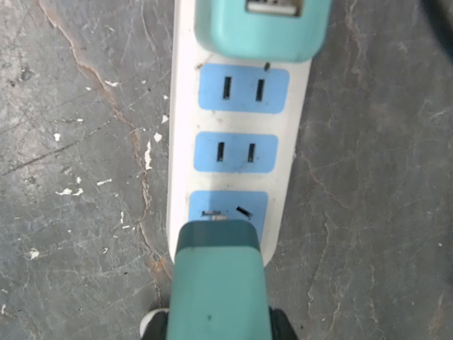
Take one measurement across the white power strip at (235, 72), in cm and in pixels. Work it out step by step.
True size ~ 5.1 cm
Endpoints: (172, 71), (307, 74)
Size in the image = sqrt((307 - 172)**2 + (74 - 71)**2) = 135 px
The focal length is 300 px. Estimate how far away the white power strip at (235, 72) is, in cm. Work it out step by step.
Depth = focal length * true size / size in the image = 300 * 5.1 / 135 = 11.3 cm
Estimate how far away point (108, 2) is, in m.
0.123
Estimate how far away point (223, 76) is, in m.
0.110
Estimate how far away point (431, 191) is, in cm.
18.1
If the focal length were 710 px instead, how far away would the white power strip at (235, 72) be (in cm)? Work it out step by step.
Depth = focal length * true size / size in the image = 710 * 5.1 / 135 = 26.8 cm
